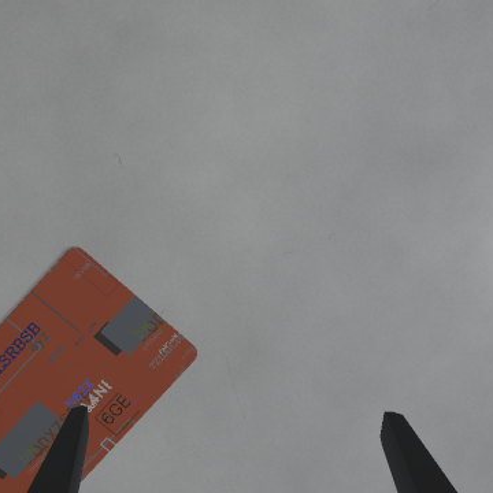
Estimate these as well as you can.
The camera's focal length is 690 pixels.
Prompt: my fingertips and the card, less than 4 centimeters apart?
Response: Nope.

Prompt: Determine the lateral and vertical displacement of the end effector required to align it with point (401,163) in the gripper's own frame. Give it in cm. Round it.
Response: Right: 6 centimeters / up: 2 centimeters.

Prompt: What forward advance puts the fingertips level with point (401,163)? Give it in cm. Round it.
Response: 10 centimeters.

